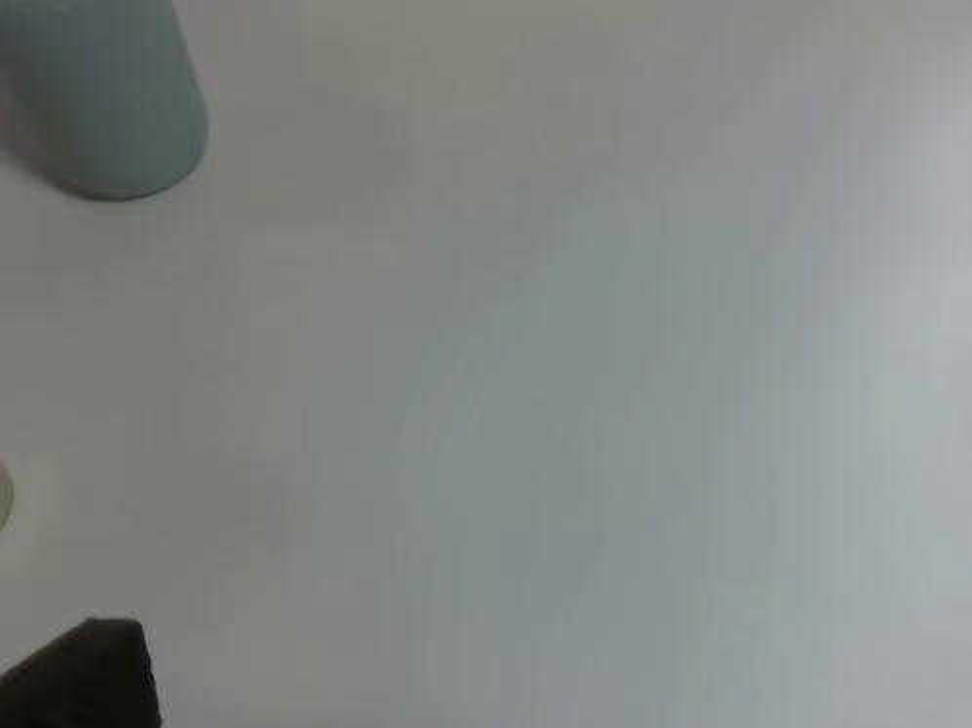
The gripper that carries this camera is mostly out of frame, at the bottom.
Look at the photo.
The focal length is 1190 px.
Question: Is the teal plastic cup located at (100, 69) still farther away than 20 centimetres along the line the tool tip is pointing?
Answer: yes

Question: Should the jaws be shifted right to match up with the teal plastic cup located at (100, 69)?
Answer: no

